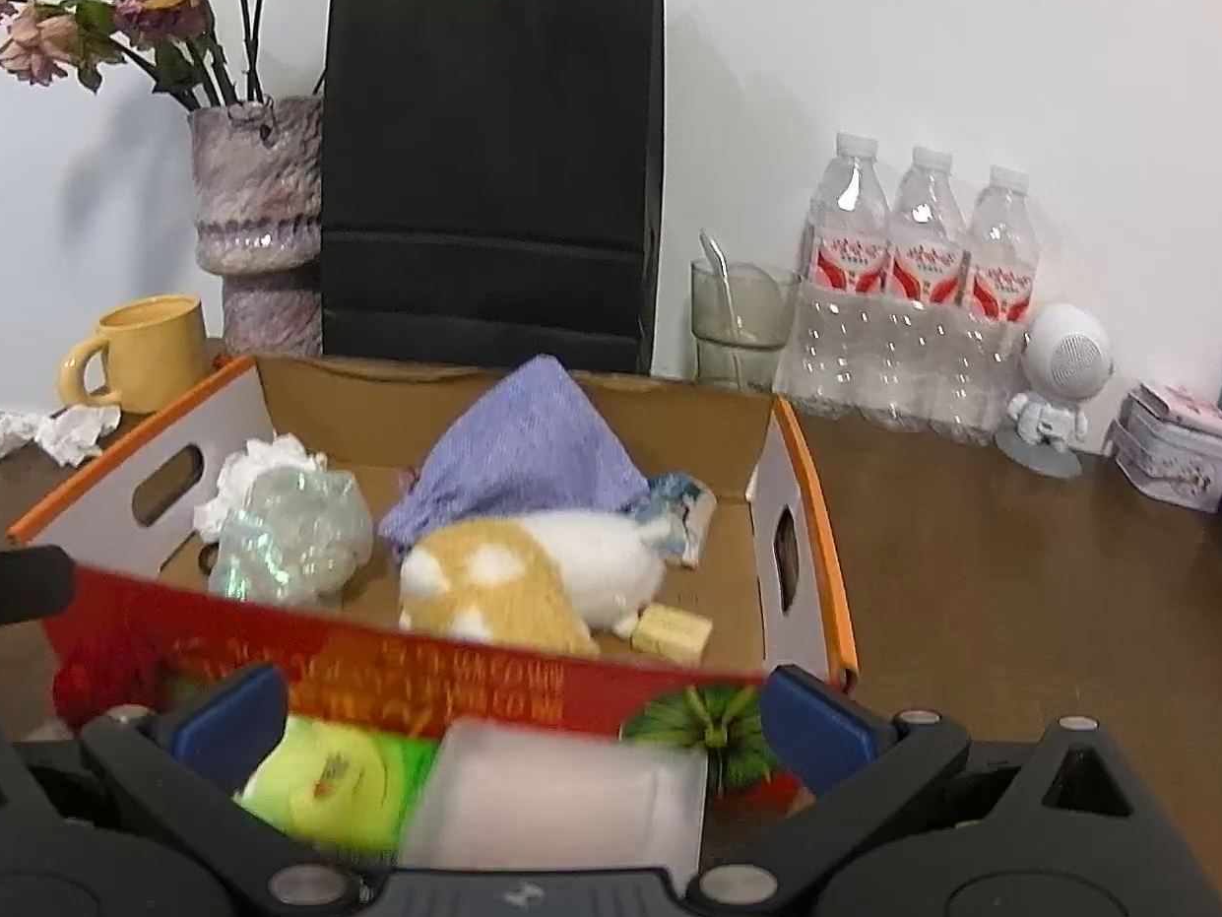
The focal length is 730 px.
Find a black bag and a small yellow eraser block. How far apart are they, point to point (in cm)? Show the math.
Black bag: pixel (488, 130), depth: about 46.7 cm
Small yellow eraser block: pixel (670, 632), depth: about 31.0 cm
Difference in the image plane: about 32.7 cm
Depth difference = 46.7 - 31.0 = 15.7 cm
Distance = sqrt(difference in the image plane^2 + depth difference^2) = sqrt(32.7^2 + 15.7^2) = 36.3 cm
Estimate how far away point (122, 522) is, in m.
0.328
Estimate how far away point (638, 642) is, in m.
0.313
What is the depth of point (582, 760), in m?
0.215
